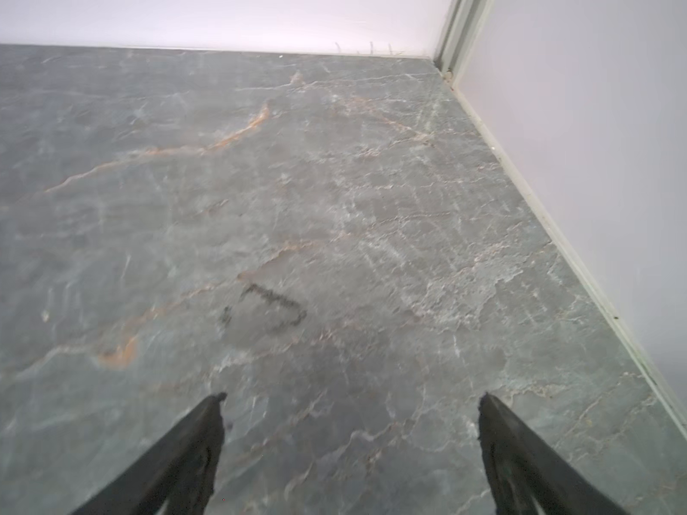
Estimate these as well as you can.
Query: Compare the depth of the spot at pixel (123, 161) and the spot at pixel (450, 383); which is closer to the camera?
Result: the spot at pixel (450, 383)
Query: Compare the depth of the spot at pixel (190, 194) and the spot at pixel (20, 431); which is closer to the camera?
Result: the spot at pixel (20, 431)
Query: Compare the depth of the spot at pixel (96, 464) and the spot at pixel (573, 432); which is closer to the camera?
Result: the spot at pixel (96, 464)
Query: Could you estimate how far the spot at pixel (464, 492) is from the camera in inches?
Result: 6 inches
